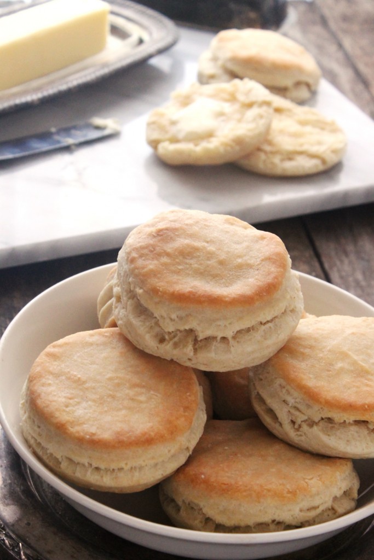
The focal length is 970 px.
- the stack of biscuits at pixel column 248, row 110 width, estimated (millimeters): 102
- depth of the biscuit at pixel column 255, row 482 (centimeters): 32.1
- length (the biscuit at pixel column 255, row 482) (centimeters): 6.6
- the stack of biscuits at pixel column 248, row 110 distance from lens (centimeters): 50.5
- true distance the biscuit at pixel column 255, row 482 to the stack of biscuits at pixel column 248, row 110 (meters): 0.242
